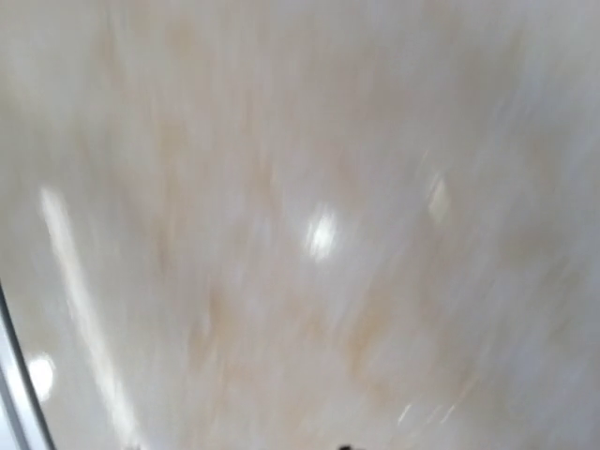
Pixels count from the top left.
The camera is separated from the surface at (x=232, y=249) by 29.7 centimetres.
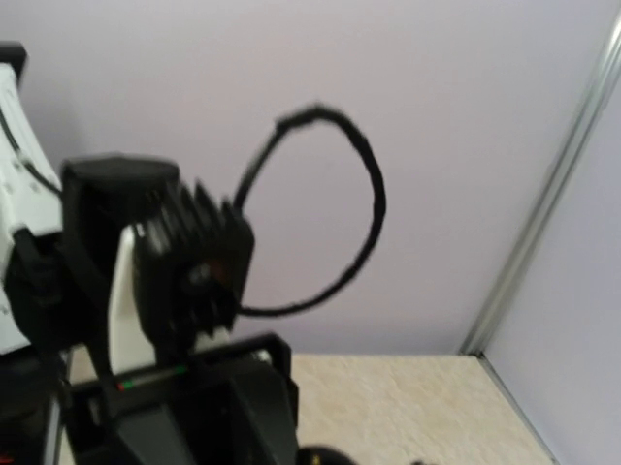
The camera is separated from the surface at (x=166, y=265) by 13.5 centimetres.
